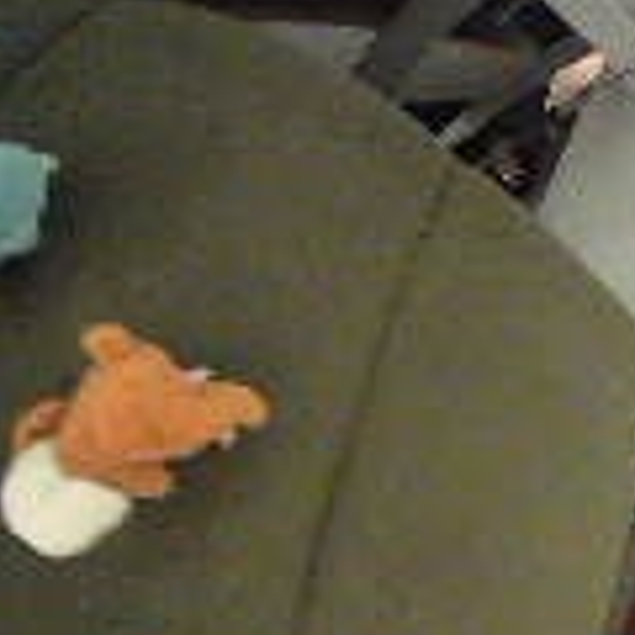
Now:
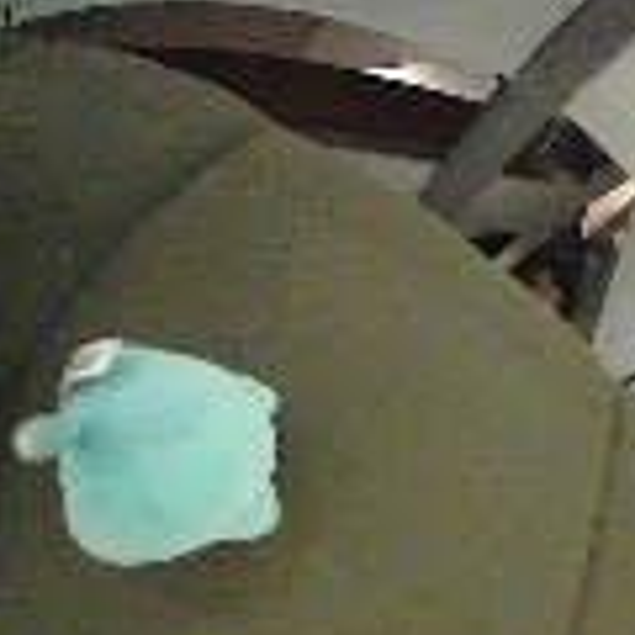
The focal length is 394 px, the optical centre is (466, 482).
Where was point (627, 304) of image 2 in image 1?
[578, 171]
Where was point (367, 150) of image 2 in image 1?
[294, 20]
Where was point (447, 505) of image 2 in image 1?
[217, 244]
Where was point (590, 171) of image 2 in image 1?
[549, 44]
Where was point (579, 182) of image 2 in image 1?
[537, 53]
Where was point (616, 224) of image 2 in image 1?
[583, 98]
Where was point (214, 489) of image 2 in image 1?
out of view
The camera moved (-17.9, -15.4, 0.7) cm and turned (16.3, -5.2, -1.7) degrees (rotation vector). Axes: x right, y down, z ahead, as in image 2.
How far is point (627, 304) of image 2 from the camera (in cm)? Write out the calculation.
Same point in image 1: (578, 171)
Lens distortion: too large to triangulate
Depth by eye ≈ 370.2 cm
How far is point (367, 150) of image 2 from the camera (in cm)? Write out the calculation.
Same point in image 1: (294, 20)
Lens distortion: too large to triangulate
Depth by eye ≈ 361.0 cm
